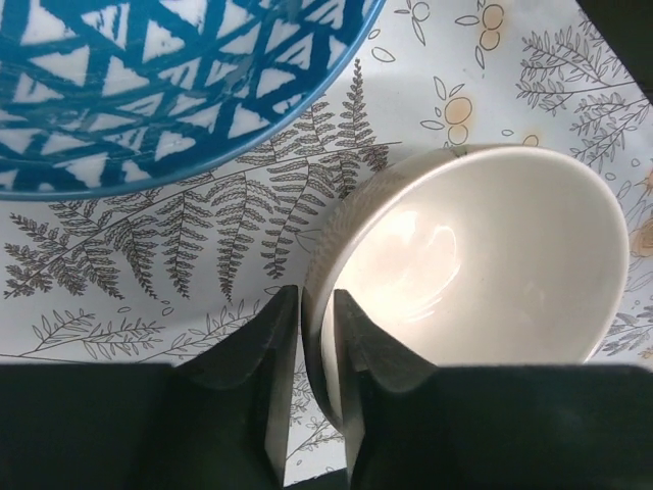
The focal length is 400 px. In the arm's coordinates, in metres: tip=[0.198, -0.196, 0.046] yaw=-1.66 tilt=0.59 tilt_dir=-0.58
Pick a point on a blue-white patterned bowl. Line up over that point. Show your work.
Blue-white patterned bowl: at (130, 96)
Spot straight below the gripper: (295, 266)
Gap right in the picture ~ -0.049 m
Gap up in the picture ~ 0.070 m
Picture right, in the arm's axes = (cos(yaw), sin(yaw)) = (cos(-1.66), sin(-1.66)) = (-0.089, -0.996)
Picture up, in the arm's axes = (-sin(yaw), cos(yaw)) = (0.996, -0.089)
Move = gap right * picture right + gap up * picture up = -0.049 * (-0.089, -0.996) + 0.070 * (0.996, -0.089) = (0.074, 0.043) m
Target = tip + move = (0.198, -0.196) + (0.074, 0.043) = (0.272, -0.153) m
Length of the move = sqrt(0.074**2 + 0.043**2) = 0.086 m
Lined up to begin with (within 0.02 m)? 0.086 >= 0.02, so no
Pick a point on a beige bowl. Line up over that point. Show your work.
Beige bowl: at (484, 255)
Spot straight below the gripper: (295, 266)
Gap right in the picture ~ 0.083 m
Gap up in the picture ~ 0.002 m
Picture right, in the arm's axes = (cos(yaw), sin(yaw)) = (cos(-1.66), sin(-1.66)) = (-0.089, -0.996)
Picture up, in the arm's axes = (-sin(yaw), cos(yaw)) = (0.996, -0.089)
Move = gap right * picture right + gap up * picture up = 0.083 * (-0.089, -0.996) + 0.002 * (0.996, -0.089) = (-0.005, -0.083) m
Target = tip + move = (0.198, -0.196) + (-0.005, -0.083) = (0.193, -0.279) m
Length of the move = sqrt((-0.005)**2 + (-0.083)**2) = 0.083 m
Lined up to begin with (within 0.02 m)? 0.083 >= 0.02, so no
